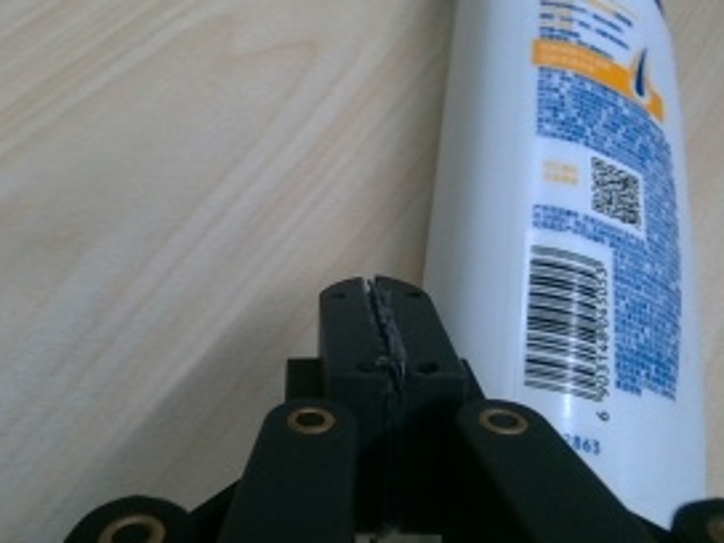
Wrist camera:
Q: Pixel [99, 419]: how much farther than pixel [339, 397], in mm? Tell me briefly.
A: Approximately 33 mm.
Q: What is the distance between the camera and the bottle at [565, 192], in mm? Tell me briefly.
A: It's roughly 121 mm from the lens.
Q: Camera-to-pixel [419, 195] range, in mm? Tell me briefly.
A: The camera is 148 mm from pixel [419, 195].
